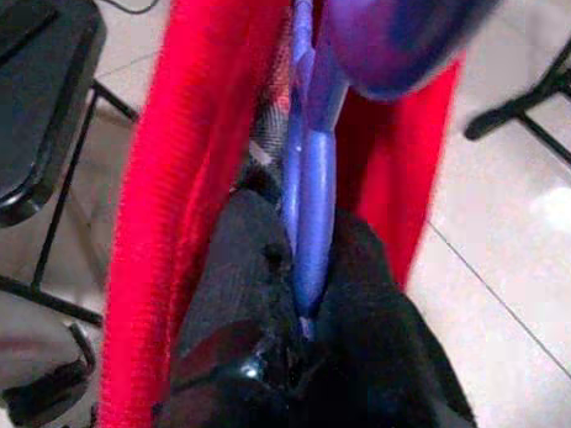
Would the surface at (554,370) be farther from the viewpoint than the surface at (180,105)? Yes
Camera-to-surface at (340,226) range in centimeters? 8
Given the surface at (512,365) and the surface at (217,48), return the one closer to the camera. surface at (217,48)
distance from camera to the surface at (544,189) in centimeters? 98
